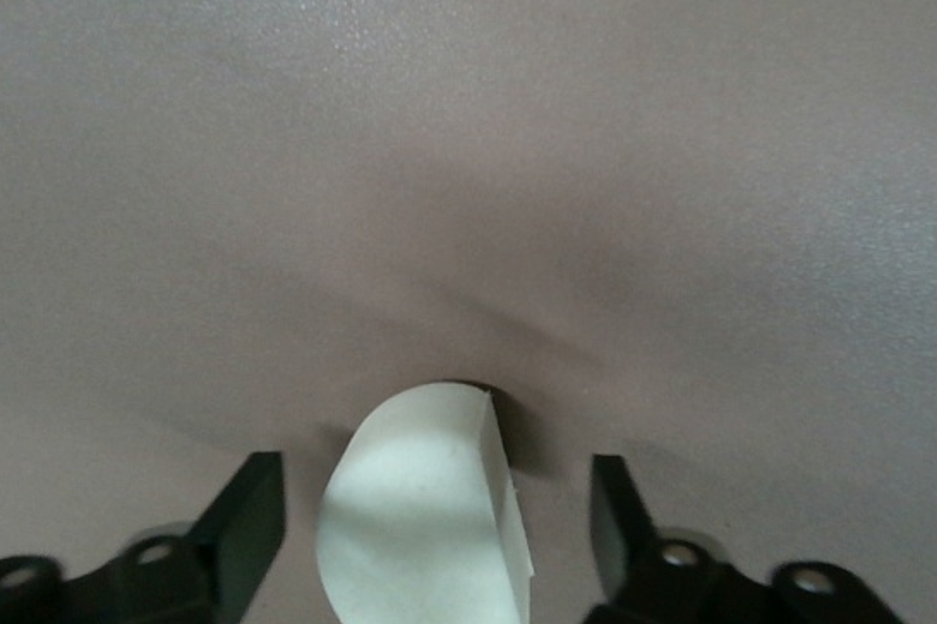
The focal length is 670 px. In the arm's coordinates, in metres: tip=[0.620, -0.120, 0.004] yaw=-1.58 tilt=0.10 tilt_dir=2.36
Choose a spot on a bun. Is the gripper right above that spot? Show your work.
Bun: at (412, 539)
Spot straight below the gripper: (435, 505)
Error right in the picture ≈ 0.000 m
Error up in the picture ≈ 0.008 m (measured parallel to the ground, though from here the point appears below the landing spot)
Picture right, in the arm's axes = (cos(yaw), sin(yaw)) = (cos(-1.58), sin(-1.58)) = (-0.009, -1.000)
Picture up, in the arm's axes = (-sin(yaw), cos(yaw)) = (1.000, -0.009)
Move = error right * picture right + error up * picture up = 0.000 * (-0.009, -1.000) + 0.008 * (1.000, -0.009) = (0.008, 0.000) m
Target = tip + move = (0.620, -0.120) + (0.008, 0.000) = (0.628, -0.120) m
Length of the move = sqrt(0.008^2 + 0.000^2) = 0.008 m
Lined up (within 0.02 m)? 0.008 < 0.02, so yes
